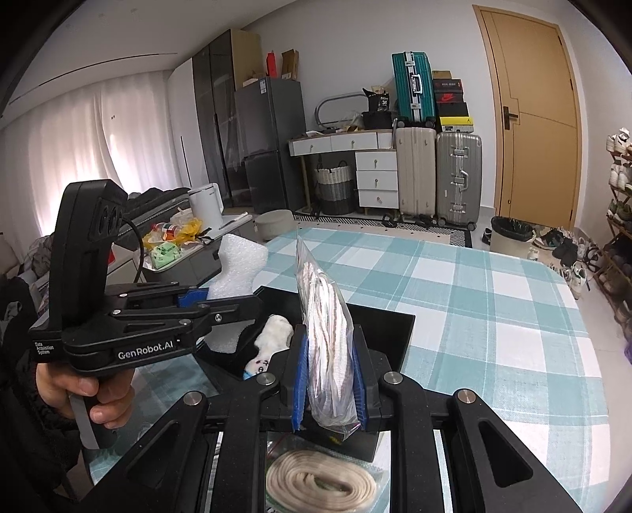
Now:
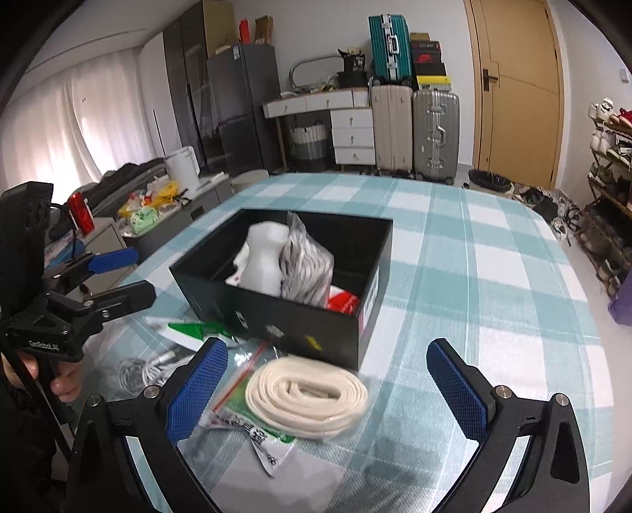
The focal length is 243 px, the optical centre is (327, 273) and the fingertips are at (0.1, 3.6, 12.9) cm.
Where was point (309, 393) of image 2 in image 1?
[323, 485]
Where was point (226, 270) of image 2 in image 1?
[248, 349]
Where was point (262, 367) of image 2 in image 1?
[282, 456]
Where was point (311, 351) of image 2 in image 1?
[330, 443]
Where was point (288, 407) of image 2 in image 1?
[303, 497]
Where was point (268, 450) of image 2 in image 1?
out of view
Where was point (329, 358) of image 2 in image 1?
[345, 451]
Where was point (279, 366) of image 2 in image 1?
[298, 459]
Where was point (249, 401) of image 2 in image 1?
[269, 486]
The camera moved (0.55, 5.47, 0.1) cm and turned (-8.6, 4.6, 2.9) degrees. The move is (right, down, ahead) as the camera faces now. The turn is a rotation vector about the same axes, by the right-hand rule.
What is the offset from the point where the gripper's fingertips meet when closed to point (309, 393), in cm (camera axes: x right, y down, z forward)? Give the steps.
Match in image 1: (323, 485)
Lens distortion: too large to triangulate
Depth: about 15.0 cm
Right of the camera: about -1.2 cm
Down from the camera: about 8.1 cm
Offset = (right, down, depth) - fingertips = (-1.2, 8.1, 15.0) - (0.1, 3.6, 12.9) = (-1.3, 4.5, 2.1) cm
Between the fingers? no
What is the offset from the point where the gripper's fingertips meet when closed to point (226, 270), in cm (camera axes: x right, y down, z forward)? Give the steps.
Match in image 1: (248, 349)
Lens distortion: too large to triangulate
Depth: about 25.2 cm
Right of the camera: about -11.1 cm
Down from the camera: about -0.4 cm
Offset = (right, down, depth) - fingertips = (-11.1, -0.4, 25.2) - (0.1, 3.6, 12.9) = (-11.2, -4.0, 12.3) cm
Between the fingers? no
